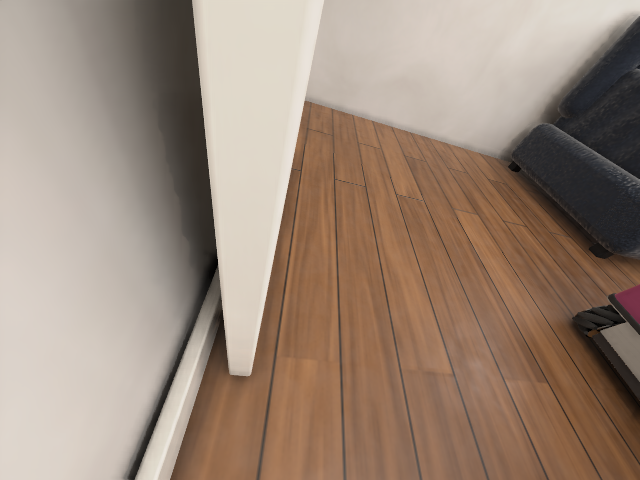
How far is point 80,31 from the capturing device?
12.2 cm

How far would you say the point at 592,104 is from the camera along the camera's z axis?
1253 mm

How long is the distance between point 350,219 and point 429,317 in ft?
1.273

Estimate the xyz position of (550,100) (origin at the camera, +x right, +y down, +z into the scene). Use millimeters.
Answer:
(1428, -864, 1443)

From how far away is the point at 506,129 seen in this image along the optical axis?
1576mm

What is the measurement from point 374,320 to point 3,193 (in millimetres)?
598

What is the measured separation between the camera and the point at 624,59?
1.128 meters

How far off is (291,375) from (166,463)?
0.214 metres

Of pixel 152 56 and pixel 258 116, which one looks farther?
pixel 152 56

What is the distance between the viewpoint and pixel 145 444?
1.035 ft

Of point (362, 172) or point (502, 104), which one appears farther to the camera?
point (502, 104)

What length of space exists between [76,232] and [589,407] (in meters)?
1.024

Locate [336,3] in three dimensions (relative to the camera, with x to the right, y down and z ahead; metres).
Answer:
(0.082, -1.169, 1.151)

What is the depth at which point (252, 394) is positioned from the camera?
1.382 ft

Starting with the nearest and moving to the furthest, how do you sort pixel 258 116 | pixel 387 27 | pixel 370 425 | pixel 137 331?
1. pixel 258 116
2. pixel 137 331
3. pixel 370 425
4. pixel 387 27

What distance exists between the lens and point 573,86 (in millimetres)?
1310

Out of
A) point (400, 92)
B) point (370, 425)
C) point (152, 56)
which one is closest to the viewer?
point (152, 56)

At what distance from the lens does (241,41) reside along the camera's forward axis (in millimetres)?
77

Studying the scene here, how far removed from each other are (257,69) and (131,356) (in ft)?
0.948

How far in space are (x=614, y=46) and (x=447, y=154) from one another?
836 mm

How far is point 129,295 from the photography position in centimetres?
21.2

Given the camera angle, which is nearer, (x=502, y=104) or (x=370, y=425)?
(x=370, y=425)

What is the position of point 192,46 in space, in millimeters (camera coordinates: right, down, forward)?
(-129, -196, 236)
